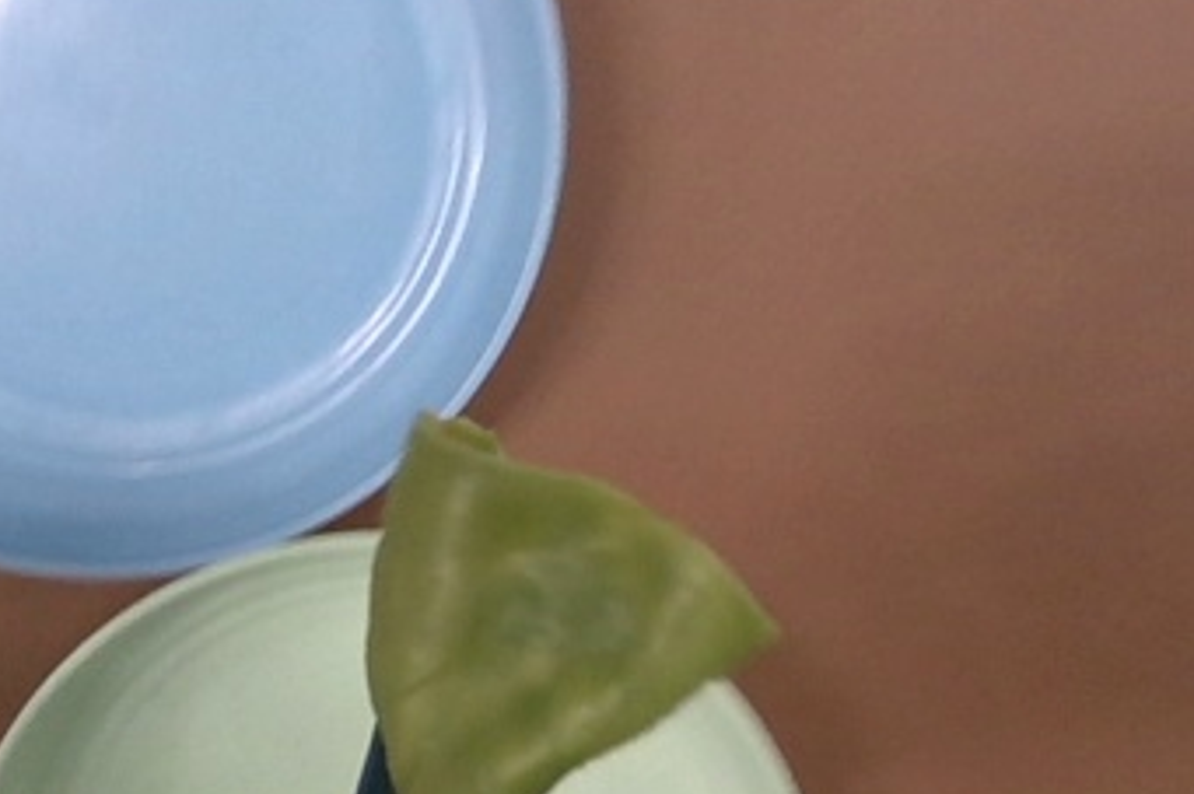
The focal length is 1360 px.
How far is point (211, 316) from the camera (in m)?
0.303
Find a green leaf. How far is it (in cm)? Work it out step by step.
Location: (544, 617)
Opposite edges: (392, 489), (595, 753)
Span in pixels = sqrt((595 - 392)**2 + (753 - 489)**2) = 333 px
Real span ~ 3.3 cm
Depth = focal length * real span / span in pixels = 1360 * 3.3 / 333 = 13.5 cm
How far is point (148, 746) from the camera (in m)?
0.316
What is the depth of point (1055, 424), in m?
0.315
